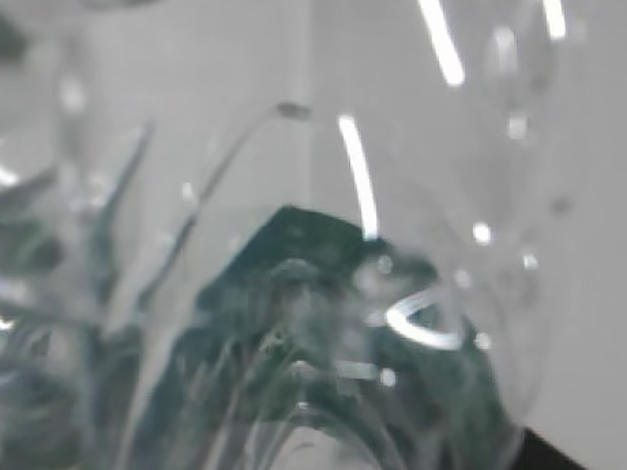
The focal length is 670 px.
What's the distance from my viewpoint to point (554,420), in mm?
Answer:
Looking through the camera, point (554,420) is about 337 mm away.
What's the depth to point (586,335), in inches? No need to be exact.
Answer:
Relative to the camera, point (586,335) sits at a depth of 13 in.
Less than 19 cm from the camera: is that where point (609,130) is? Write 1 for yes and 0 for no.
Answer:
0
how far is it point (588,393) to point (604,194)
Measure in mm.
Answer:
The real-world distance between point (588,393) and point (604,194) is approximately 97 mm.
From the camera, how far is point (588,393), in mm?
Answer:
Looking through the camera, point (588,393) is about 338 mm away.
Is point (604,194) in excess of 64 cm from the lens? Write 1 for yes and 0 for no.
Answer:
0
